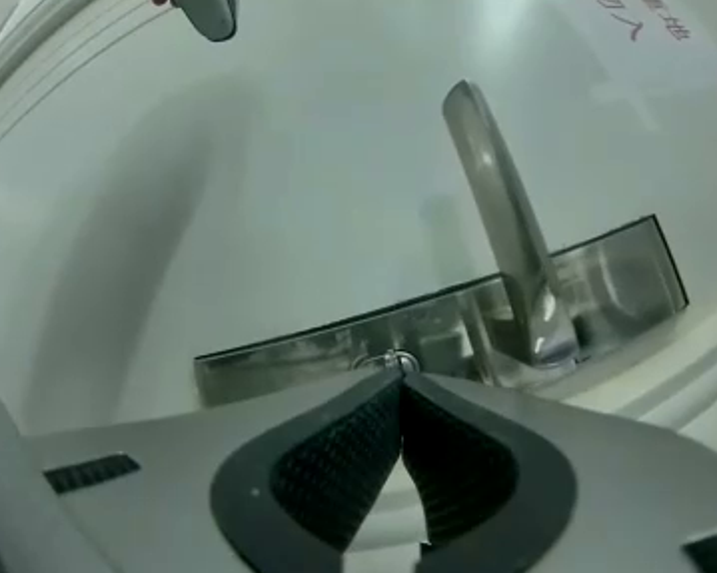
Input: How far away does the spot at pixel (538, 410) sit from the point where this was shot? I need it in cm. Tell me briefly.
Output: It's roughly 6.9 cm from the lens.
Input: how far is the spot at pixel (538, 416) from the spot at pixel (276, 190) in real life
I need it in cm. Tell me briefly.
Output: The distance is about 19.9 cm.
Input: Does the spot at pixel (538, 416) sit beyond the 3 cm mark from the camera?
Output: Yes.
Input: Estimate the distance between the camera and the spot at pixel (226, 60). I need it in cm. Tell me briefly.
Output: That's 23.2 cm.
